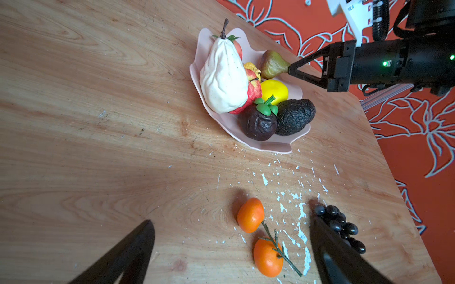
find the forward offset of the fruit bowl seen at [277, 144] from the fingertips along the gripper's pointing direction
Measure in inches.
6.9
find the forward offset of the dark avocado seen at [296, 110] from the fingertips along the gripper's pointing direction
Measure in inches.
7.6
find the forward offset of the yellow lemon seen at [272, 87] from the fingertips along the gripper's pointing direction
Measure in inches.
9.7
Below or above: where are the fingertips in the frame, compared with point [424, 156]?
below
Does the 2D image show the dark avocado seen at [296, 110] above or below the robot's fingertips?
above
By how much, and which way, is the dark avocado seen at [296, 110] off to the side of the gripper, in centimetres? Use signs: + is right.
11.0
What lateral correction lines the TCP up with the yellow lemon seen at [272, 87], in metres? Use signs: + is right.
0.081
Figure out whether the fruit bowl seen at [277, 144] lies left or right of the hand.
right
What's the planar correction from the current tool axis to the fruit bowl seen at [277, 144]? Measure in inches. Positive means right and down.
3.2, 1.8
